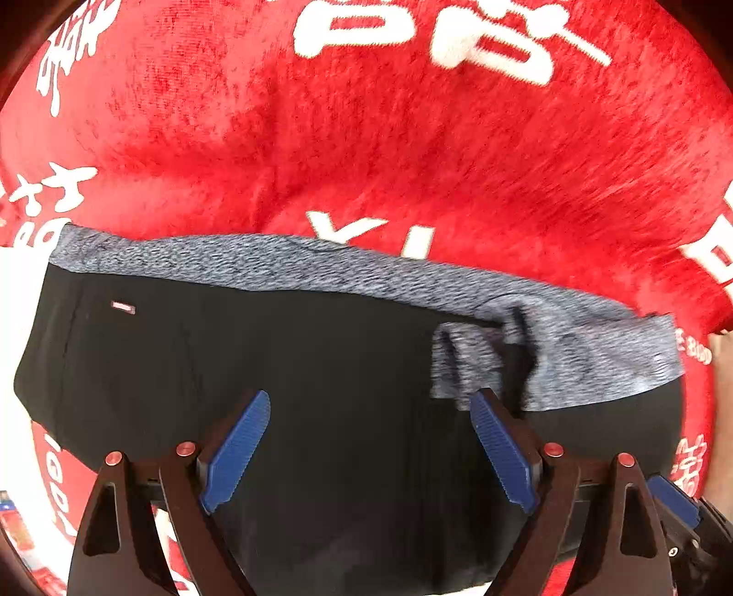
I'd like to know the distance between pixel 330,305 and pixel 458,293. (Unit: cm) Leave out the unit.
7.5
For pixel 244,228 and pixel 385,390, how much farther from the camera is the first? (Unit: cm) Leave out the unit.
5.6
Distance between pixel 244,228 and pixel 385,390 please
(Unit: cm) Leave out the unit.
16.1
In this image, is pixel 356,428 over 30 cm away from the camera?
no
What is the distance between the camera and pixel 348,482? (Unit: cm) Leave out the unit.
12.7
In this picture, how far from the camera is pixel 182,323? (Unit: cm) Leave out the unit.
15.9
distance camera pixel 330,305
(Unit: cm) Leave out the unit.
16.3
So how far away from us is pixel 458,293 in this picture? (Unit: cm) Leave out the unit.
16.0
